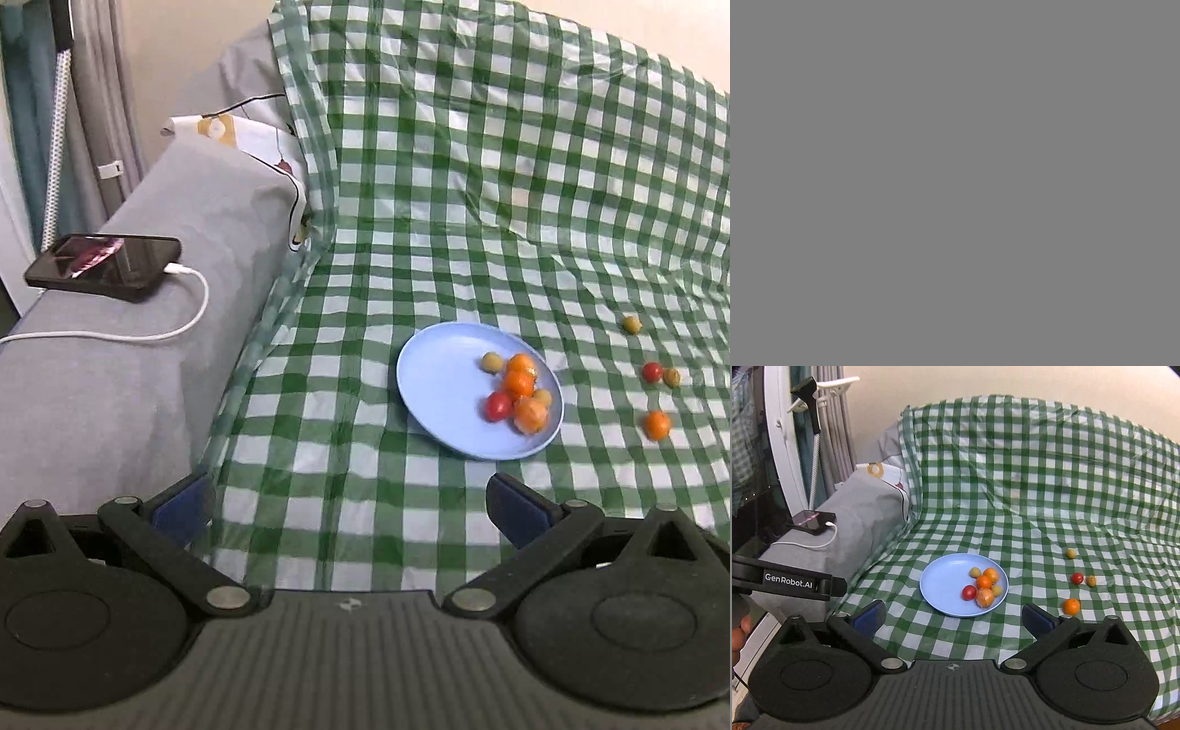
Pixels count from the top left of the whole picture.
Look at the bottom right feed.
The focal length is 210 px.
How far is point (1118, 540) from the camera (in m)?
0.548
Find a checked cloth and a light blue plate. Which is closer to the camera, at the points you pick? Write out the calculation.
Checked cloth: pixel (1040, 492), depth ≈ 65.6 cm
Light blue plate: pixel (944, 582), depth ≈ 48.8 cm
Comparison: 48.8 < 65.6
Closer: light blue plate
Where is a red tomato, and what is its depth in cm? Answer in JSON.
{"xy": [968, 592], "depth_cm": 43.9}
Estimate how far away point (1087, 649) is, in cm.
5.6
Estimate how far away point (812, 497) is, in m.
0.703
